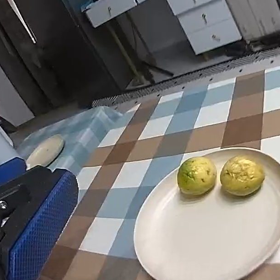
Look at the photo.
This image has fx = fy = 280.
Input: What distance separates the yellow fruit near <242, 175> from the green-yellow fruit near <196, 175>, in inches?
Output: 2.6 inches
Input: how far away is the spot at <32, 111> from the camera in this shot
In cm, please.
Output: 356.4 centimetres
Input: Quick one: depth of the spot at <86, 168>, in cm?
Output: 64.6 centimetres
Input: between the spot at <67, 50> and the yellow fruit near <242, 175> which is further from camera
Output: the spot at <67, 50>
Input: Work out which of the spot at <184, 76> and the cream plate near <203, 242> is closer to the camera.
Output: the cream plate near <203, 242>
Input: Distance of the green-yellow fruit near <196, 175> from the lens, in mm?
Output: 361 millimetres
